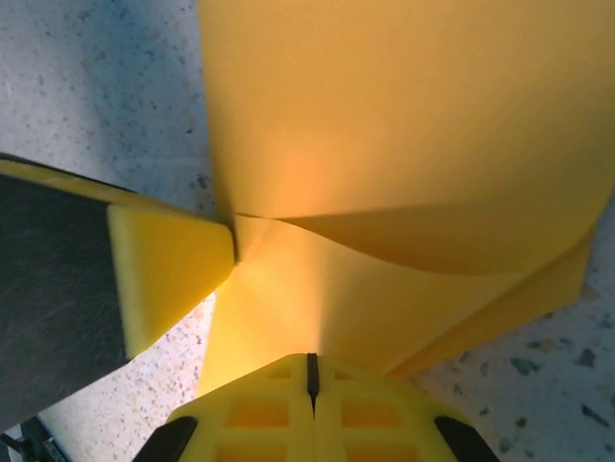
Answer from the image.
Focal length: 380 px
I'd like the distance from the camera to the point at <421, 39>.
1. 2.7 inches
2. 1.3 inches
1. 2.7 inches
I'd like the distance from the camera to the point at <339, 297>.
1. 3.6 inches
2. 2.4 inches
1. 3.6 inches
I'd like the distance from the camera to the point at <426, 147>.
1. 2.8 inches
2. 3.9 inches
1. 2.8 inches
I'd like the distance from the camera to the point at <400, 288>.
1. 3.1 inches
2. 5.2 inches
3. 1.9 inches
1. 3.1 inches
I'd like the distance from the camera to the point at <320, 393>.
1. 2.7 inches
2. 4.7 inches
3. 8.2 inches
1. 2.7 inches
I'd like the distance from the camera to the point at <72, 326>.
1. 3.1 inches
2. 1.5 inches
1. 3.1 inches
